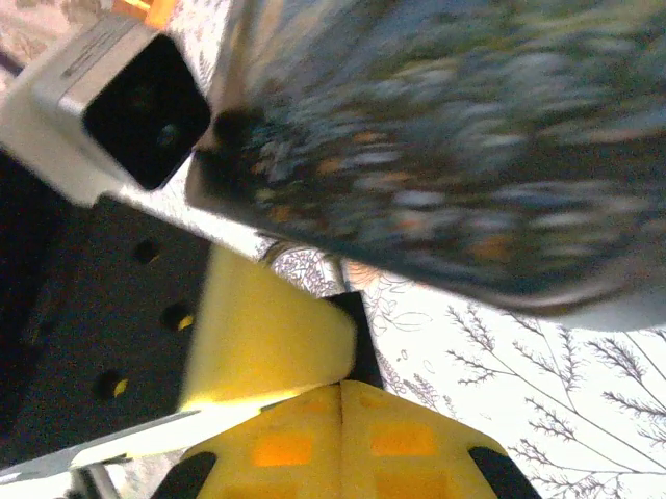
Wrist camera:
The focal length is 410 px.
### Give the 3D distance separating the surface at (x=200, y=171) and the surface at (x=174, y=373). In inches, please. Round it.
4

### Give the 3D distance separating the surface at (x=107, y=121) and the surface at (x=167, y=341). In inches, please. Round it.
3

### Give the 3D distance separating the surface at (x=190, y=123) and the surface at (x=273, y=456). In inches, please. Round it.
4

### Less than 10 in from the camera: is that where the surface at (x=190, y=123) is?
Yep

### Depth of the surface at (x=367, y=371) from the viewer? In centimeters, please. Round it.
10

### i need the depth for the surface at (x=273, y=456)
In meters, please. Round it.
0.07

